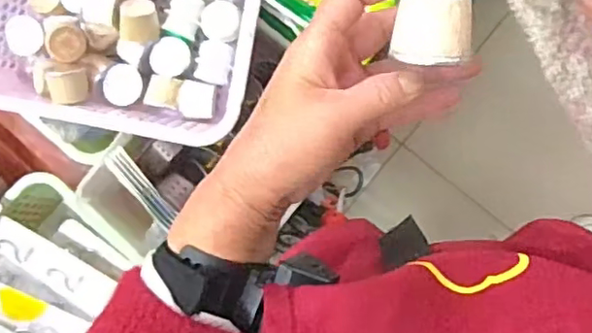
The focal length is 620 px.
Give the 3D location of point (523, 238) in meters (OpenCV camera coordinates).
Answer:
(0.230, 0.072, 0.620)

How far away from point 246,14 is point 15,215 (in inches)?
15.64

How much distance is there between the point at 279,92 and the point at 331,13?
4.9 centimetres

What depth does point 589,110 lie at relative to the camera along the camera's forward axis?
0.317 m

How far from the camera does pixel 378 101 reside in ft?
1.017

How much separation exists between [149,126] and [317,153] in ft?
1.200

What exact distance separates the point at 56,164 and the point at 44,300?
0.572 feet

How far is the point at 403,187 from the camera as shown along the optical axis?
124.6 cm

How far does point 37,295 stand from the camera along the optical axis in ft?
2.491

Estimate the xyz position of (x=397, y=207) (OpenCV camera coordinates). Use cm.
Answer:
(20.8, 8.2, 125.3)

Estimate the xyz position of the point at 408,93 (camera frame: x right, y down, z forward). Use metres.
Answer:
(0.059, -0.038, 0.319)

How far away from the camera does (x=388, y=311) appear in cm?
25.2

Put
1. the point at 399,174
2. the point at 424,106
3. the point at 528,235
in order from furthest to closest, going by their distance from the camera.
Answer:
the point at 399,174 → the point at 528,235 → the point at 424,106

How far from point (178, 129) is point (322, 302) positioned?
1.380 ft

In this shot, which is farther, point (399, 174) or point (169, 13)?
point (399, 174)

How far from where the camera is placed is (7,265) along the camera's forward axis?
753mm

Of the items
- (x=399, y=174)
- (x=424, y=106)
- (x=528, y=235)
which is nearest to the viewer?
(x=424, y=106)

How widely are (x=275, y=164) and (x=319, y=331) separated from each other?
10.4 centimetres

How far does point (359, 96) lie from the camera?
310 millimetres

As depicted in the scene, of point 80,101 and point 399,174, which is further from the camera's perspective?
point 399,174

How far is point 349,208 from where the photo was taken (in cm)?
125.3

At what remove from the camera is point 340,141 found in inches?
12.38
